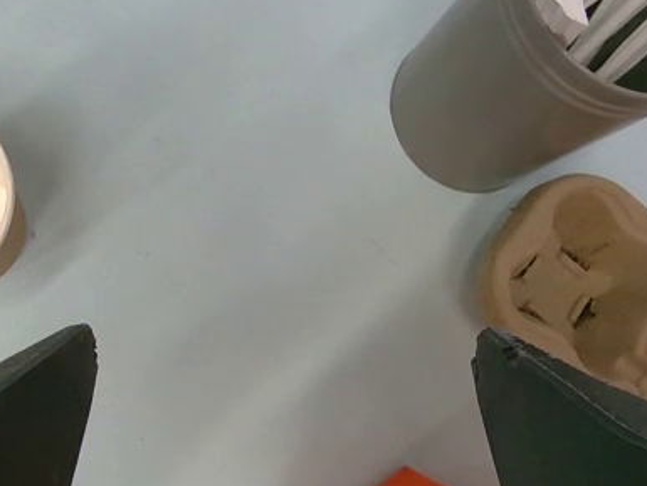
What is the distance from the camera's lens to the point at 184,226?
1.209ft

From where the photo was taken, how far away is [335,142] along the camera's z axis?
1.303 feet

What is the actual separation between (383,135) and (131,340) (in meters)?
0.192

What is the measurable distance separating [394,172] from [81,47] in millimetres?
196

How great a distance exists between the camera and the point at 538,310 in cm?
38.4

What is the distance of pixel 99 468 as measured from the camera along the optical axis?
1.109 feet

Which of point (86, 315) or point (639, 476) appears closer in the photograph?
point (639, 476)

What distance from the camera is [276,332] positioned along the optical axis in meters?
0.371

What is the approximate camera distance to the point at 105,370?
0.347 metres

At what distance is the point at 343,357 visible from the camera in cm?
37.8

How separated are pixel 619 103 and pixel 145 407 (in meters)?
0.271

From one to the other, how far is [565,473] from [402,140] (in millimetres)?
315

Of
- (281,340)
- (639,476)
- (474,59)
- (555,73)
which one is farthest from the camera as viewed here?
(281,340)

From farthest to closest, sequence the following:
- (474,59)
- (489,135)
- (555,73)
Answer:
(489,135)
(474,59)
(555,73)

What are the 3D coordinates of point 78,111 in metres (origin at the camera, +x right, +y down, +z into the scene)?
(-0.138, -0.074, 0.365)

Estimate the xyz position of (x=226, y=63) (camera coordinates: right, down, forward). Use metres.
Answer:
(-0.058, -0.106, 0.389)

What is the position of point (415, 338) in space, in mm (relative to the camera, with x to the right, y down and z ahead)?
(54, 57, 389)

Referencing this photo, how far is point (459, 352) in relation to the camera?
1.294 ft

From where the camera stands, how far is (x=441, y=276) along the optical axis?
1.310 feet

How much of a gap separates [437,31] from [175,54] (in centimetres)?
14.9

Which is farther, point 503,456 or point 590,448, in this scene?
point 503,456

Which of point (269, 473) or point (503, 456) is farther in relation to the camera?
point (269, 473)

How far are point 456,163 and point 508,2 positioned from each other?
11.6 centimetres
